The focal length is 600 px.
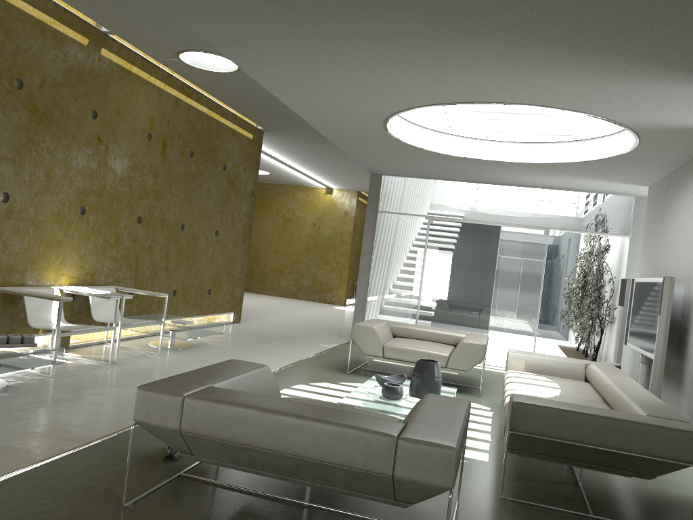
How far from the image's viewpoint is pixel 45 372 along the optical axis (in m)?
5.14

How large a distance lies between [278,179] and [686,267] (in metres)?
12.2

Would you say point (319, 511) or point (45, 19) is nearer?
point (319, 511)

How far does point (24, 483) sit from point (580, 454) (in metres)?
2.97

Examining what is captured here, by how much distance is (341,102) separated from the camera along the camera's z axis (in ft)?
18.1

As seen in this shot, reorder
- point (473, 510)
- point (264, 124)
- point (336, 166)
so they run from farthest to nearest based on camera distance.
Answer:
point (336, 166) > point (264, 124) > point (473, 510)

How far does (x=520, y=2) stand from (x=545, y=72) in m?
1.08

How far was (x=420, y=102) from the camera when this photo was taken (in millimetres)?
5189

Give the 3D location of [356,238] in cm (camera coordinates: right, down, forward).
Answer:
(31, -62, 1756)

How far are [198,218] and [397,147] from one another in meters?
3.09

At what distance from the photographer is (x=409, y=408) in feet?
15.1

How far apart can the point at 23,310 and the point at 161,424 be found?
361cm

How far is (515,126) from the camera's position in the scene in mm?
6647

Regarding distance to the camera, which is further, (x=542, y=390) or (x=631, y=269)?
(x=631, y=269)

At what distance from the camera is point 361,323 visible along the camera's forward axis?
6890 millimetres

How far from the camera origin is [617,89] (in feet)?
14.0

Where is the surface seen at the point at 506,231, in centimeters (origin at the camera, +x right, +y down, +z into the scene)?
(240, -43, 898)

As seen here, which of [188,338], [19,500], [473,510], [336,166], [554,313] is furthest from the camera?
[554,313]

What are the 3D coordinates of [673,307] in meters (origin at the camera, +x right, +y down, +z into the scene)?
(3.28, 0.47, 6.02)

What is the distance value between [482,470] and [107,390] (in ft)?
9.71

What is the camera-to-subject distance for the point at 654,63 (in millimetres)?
3709

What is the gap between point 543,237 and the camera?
8.84 metres

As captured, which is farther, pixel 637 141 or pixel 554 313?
pixel 554 313
